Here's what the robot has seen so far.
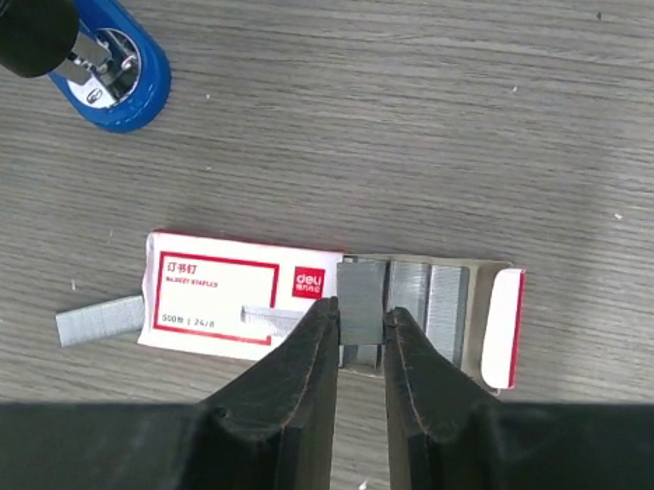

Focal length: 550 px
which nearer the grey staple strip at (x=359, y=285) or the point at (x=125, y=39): The grey staple strip at (x=359, y=285).
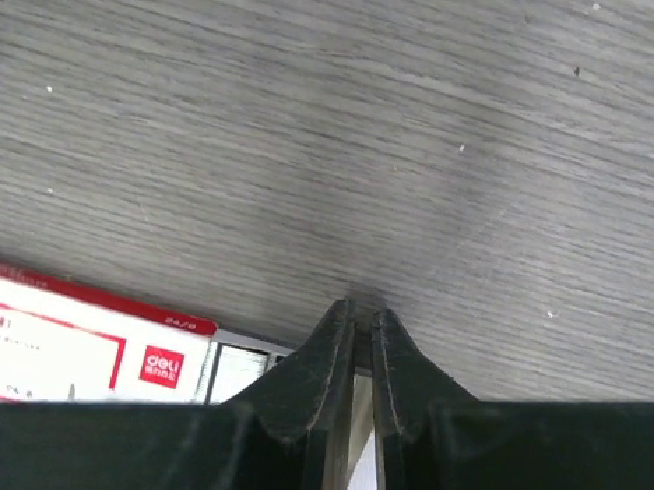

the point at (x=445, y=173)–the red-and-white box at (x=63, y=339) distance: 107 mm.
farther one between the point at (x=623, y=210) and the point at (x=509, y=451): The point at (x=623, y=210).
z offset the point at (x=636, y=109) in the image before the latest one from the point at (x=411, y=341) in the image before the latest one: 56 mm.
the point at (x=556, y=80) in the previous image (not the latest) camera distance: 173 mm.
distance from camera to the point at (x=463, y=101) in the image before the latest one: 180 mm.
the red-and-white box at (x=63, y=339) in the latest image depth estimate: 144 mm.
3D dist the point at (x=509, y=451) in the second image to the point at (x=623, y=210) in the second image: 134 mm.
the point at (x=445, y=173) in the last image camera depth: 144 mm.
